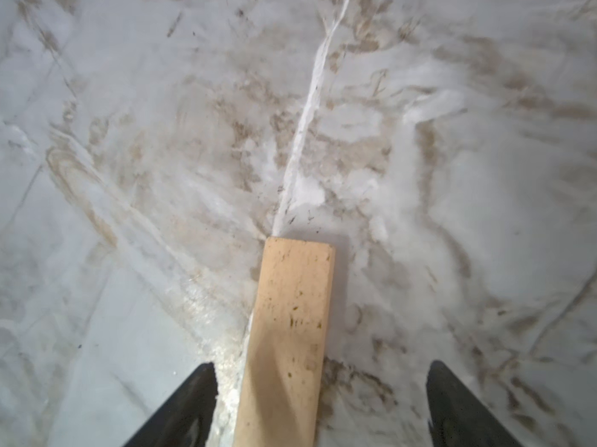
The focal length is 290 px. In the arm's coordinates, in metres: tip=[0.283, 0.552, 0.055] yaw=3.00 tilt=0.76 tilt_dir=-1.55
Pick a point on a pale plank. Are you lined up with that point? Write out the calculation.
Pale plank: pixel (290, 337)
Going straight down, the gripper lands at: (333, 363)
Offset right in the picture ~ -0.016 m
Offset up in the picture ~ 0.011 m
Picture right, in the arm's axes = (cos(yaw), sin(yaw)) = (cos(3.00), sin(3.00)) = (-0.990, 0.141)
Picture up, in the arm's axes = (-sin(yaw), cos(yaw)) = (-0.141, -0.990)
Move = offset right * picture right + offset up * picture up = -0.016 * (-0.990, 0.141) + 0.011 * (-0.141, -0.990) = (0.014, -0.013) m
New position = tip + move = (0.283, 0.552) + (0.014, -0.013) = (0.297, 0.539) m
Length of the move = sqrt(0.014**2 + (-0.013)**2) = 0.019 m
Lined up (within 0.02 m)? 0.019 < 0.02, so yes
